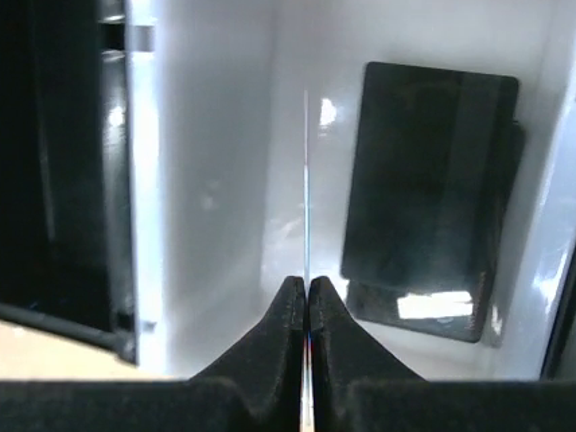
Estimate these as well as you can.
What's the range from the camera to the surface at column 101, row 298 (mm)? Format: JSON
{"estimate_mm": 252}

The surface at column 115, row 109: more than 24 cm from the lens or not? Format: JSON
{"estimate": false}

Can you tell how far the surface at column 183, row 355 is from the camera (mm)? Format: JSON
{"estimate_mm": 184}

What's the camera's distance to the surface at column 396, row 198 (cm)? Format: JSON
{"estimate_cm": 19.9}

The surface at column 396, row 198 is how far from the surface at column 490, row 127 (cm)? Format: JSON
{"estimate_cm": 4.2}

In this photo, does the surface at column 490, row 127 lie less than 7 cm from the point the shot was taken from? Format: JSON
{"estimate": false}

